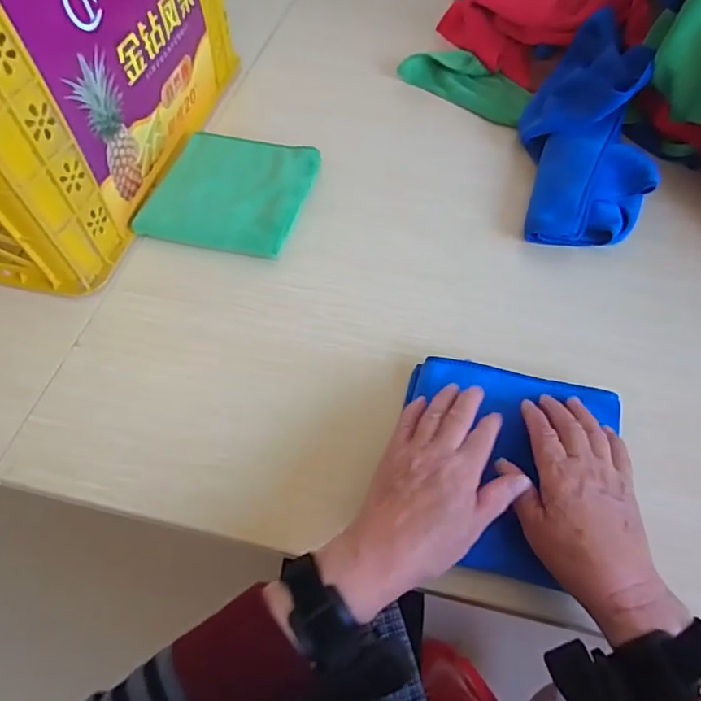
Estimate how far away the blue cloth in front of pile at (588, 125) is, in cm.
63.5
